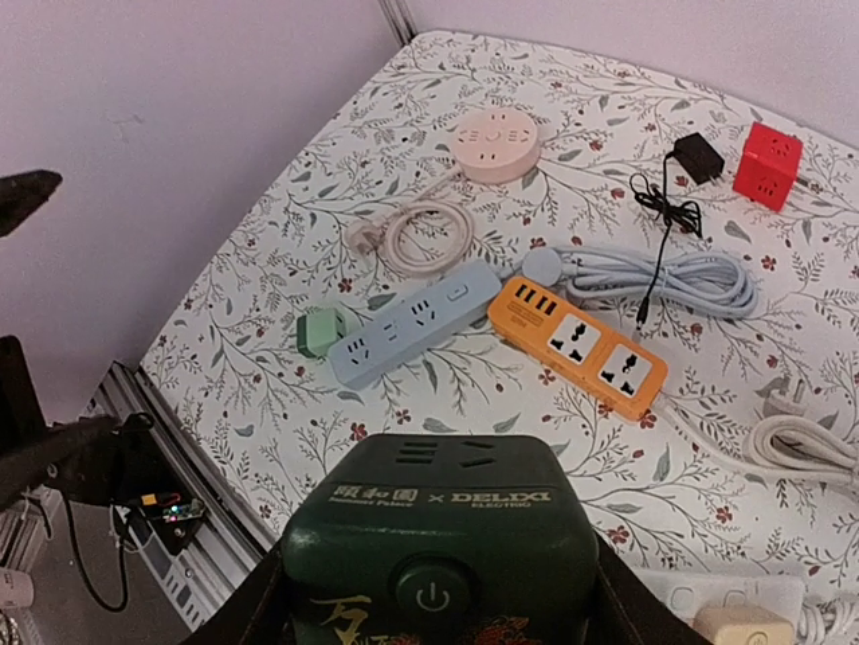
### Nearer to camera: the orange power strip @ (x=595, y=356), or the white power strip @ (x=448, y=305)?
The orange power strip.

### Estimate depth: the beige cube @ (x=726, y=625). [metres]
0.19 metres.

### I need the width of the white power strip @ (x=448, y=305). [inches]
About 2 inches, judging by the image.

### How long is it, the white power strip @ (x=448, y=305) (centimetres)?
17 centimetres.

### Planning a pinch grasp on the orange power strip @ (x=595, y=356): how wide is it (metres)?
I'd estimate 0.05 metres.

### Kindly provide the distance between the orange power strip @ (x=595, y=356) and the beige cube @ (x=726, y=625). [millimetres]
That's roughly 223 millimetres.

